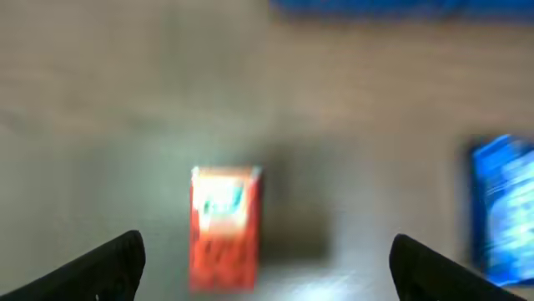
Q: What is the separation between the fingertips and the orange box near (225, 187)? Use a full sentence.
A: The gap between the jaw tips and the orange box is about 63 mm.
